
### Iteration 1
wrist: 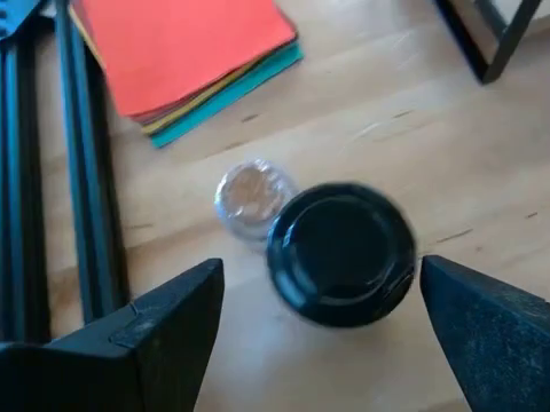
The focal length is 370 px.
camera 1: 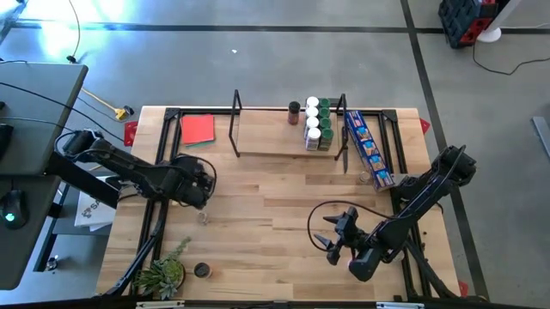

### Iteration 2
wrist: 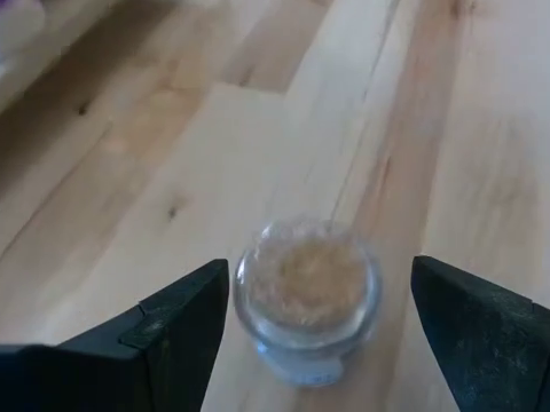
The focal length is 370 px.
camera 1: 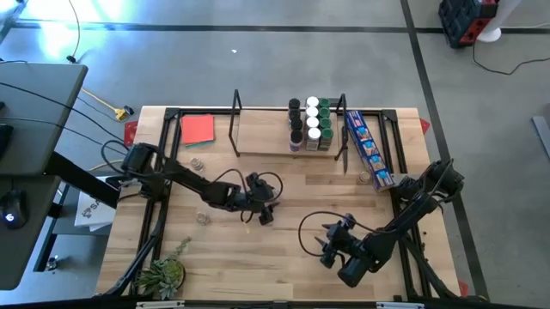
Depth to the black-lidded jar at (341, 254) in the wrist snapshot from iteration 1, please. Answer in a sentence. The camera sees the black-lidded jar at (341, 254) in the wrist snapshot from iteration 1 at a depth of 4.4 inches.
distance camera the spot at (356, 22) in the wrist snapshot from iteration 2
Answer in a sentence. The camera is separated from the spot at (356, 22) in the wrist snapshot from iteration 2 by 9.4 inches.
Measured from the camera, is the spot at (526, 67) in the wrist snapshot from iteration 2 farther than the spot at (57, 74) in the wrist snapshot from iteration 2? no
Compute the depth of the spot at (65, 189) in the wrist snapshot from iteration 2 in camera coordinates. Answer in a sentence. The z-distance from the camera to the spot at (65, 189) in the wrist snapshot from iteration 2 is 7.5 inches.
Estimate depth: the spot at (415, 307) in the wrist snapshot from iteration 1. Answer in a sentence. The depth of the spot at (415, 307) in the wrist snapshot from iteration 1 is 7.7 inches.
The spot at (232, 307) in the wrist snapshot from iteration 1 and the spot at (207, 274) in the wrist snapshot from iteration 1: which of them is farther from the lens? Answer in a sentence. In terms of distance to the camera, between the spot at (232, 307) in the wrist snapshot from iteration 1 and the spot at (207, 274) in the wrist snapshot from iteration 1 the larger belongs to the spot at (232, 307) in the wrist snapshot from iteration 1.
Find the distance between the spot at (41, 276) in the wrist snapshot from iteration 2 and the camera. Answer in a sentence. As far as I can tell, the spot at (41, 276) in the wrist snapshot from iteration 2 is 6.5 inches from the camera.
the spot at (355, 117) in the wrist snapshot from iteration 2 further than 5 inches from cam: yes
